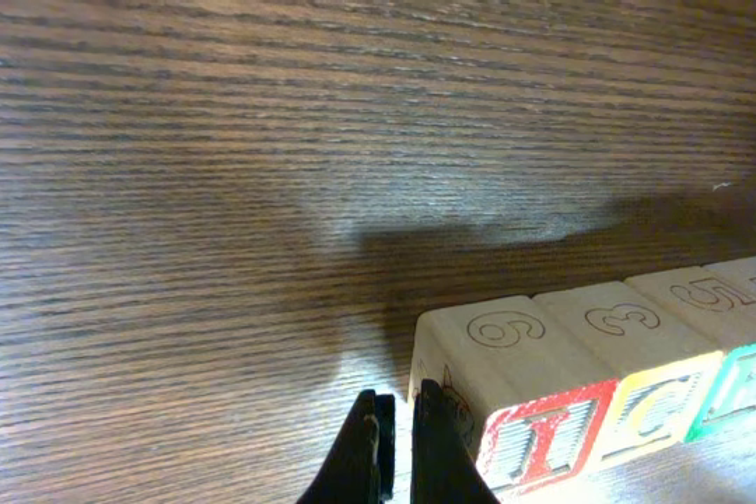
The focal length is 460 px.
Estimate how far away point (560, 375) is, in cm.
8.7
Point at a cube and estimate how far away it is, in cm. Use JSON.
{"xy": [528, 384], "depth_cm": 8.5}
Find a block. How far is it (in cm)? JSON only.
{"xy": [658, 354], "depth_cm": 9.5}
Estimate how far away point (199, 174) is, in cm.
7.3
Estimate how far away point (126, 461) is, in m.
0.094
